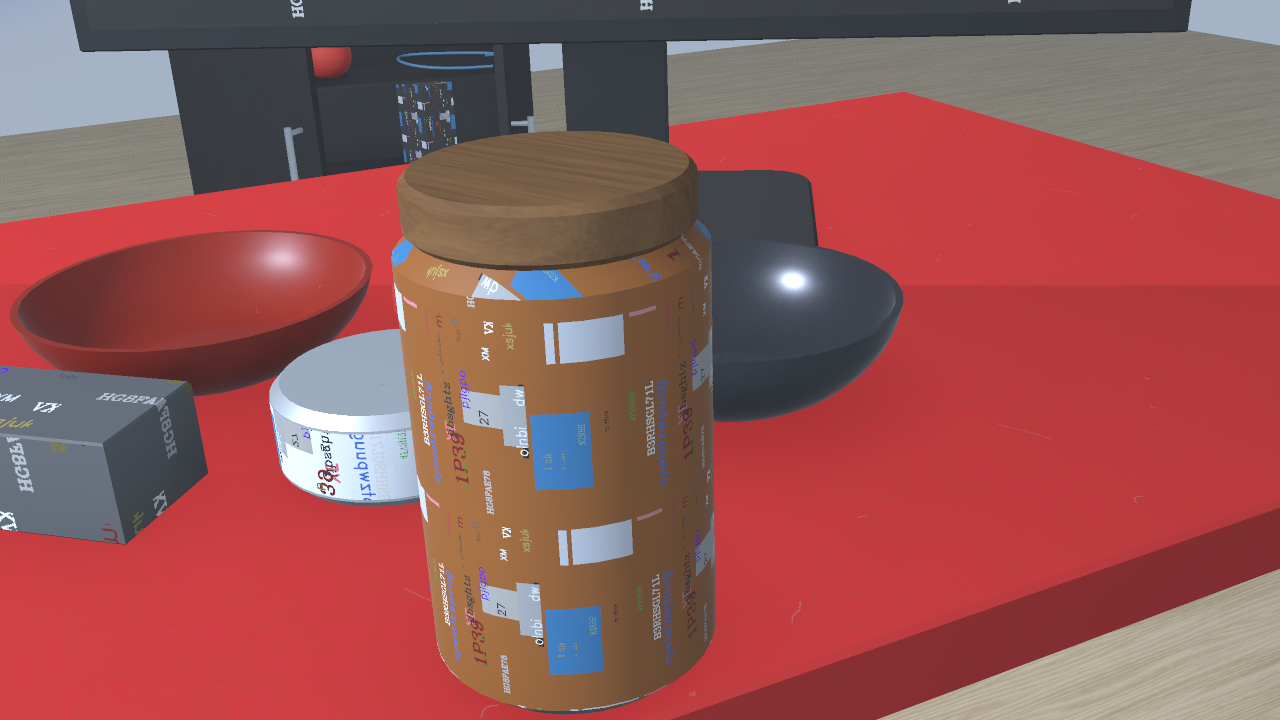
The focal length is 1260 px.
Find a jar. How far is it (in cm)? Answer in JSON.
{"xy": [561, 412], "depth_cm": 29.0}
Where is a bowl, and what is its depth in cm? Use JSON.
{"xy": [196, 307], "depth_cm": 59.2}
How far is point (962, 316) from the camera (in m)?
0.576
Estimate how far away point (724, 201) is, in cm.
72.0
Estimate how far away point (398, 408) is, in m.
0.426
